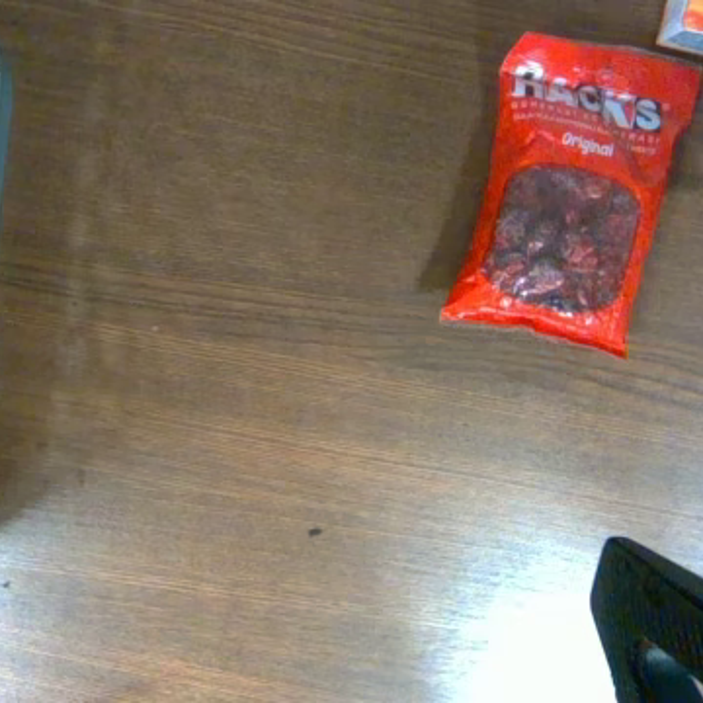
Grasp planning: width of the snack bag seen at column 594, row 114?
a: 19 centimetres
b: 10 centimetres
c: 5 centimetres
d: 39 centimetres
Answer: b
What length does the snack bag seen at column 594, row 114 have?
a: 16 centimetres
b: 3 centimetres
c: 7 centimetres
Answer: a
What distance is the snack bag seen at column 594, row 114 from the camera at?
a: 35 centimetres
b: 18 centimetres
Answer: a
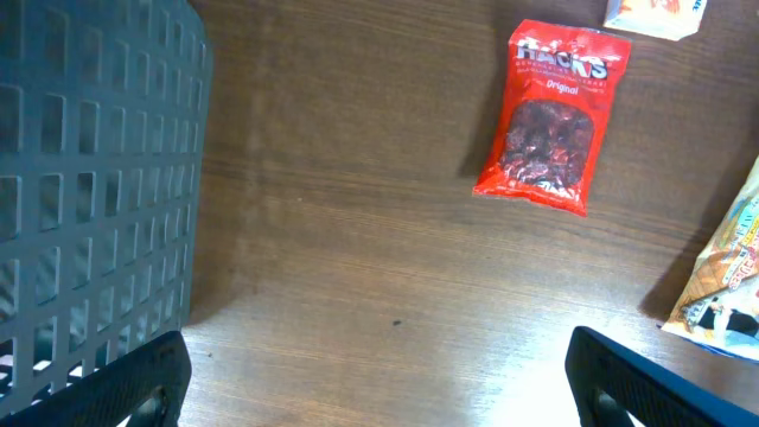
Grasp planning: width of the red bag seen at column 567, row 61?
a: 16 centimetres
b: 10 centimetres
Answer: b
What length does the red bag seen at column 567, row 61 have?
a: 8 centimetres
b: 16 centimetres
Answer: b
What distance is the red bag seen at column 567, row 61 from the camera at?
a: 75 centimetres
b: 35 centimetres
Answer: b
